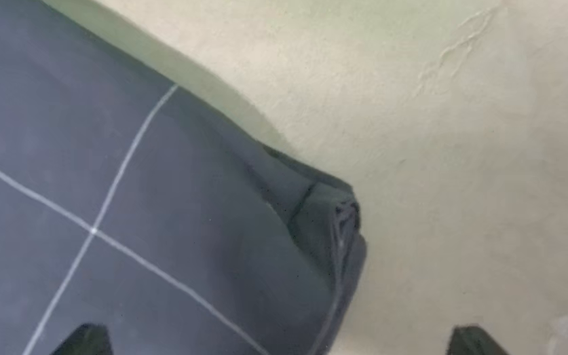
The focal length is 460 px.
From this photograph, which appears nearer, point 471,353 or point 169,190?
point 471,353

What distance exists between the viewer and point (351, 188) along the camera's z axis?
0.16 meters

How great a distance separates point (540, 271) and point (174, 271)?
0.12 meters

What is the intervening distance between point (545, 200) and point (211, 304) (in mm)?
119

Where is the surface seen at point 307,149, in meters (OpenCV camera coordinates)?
(0.008, -0.010, 0.165)

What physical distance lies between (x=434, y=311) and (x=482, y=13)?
100 mm

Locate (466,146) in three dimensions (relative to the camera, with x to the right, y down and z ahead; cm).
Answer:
(6.5, -1.1, 16.5)

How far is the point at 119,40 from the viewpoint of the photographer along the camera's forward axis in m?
0.16

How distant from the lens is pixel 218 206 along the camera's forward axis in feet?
0.49

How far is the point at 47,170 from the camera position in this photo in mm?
149

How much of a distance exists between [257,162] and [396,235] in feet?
0.18

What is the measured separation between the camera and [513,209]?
0.17m

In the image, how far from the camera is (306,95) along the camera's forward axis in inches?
6.46

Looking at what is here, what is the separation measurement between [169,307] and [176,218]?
0.083ft

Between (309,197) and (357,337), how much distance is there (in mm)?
48

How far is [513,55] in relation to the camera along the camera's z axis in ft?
0.54

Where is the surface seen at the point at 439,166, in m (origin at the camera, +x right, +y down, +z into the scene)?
(0.055, -0.005, 0.165)

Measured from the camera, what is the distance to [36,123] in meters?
0.15

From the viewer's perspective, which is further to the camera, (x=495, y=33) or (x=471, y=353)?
(x=495, y=33)

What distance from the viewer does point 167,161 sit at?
0.487 ft
